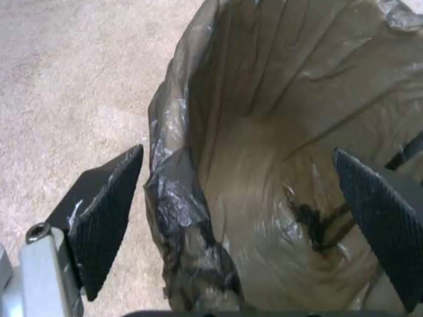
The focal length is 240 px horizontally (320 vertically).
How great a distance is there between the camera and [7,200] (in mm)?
306

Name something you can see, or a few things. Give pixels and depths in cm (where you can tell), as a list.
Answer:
- floor [50,74]: 39.2 cm
- trash can [182,137]

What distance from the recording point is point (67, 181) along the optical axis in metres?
0.331

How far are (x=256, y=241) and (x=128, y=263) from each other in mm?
172

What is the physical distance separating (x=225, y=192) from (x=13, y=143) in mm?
307

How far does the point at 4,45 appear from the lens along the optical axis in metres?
0.396

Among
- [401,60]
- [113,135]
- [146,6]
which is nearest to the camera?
[401,60]

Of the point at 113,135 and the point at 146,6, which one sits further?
the point at 146,6

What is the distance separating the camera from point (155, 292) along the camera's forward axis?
0.964ft

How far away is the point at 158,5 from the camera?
0.512 metres

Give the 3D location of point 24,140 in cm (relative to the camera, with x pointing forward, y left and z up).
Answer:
(34.3, 27.1, 2.0)

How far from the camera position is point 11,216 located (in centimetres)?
30.0

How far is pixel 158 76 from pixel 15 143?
0.754ft

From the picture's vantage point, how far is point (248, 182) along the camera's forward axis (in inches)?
13.74

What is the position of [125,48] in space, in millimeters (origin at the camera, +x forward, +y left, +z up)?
(445, 161, 156)

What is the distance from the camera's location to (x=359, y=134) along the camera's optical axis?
0.254m

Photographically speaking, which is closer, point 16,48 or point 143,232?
point 143,232

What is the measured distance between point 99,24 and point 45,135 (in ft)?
0.662
